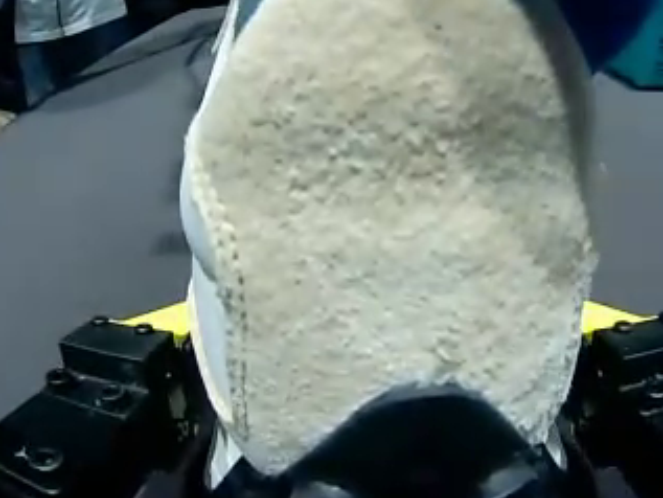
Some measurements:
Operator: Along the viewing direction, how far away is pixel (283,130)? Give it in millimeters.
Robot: About 55 mm.
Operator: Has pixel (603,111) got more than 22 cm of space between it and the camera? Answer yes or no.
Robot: Yes.
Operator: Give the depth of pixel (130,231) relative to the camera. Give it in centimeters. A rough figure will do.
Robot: About 21 cm.
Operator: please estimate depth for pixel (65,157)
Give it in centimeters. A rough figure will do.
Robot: About 28 cm.
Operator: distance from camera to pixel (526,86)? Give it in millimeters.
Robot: About 50 mm.
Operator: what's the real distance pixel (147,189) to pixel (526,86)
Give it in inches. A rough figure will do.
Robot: About 9 in.
